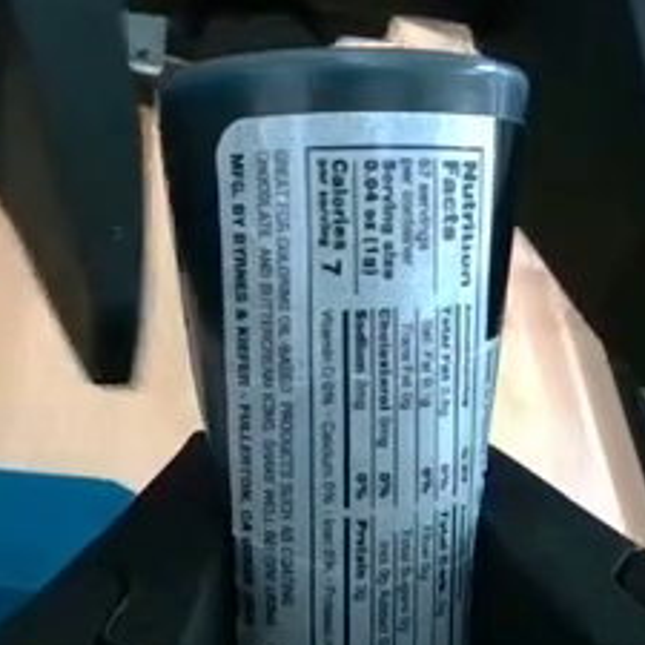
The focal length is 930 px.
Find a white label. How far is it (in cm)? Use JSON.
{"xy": [359, 190], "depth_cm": 6.9}
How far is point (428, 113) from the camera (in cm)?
6.8
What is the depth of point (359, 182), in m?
0.069
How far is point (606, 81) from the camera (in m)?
0.101
